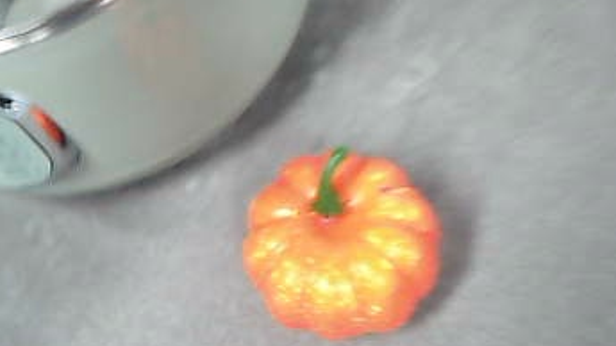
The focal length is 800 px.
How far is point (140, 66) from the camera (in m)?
0.327
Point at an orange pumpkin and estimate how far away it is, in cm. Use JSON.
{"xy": [341, 243], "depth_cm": 32.4}
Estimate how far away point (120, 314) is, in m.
0.395
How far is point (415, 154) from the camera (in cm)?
38.6
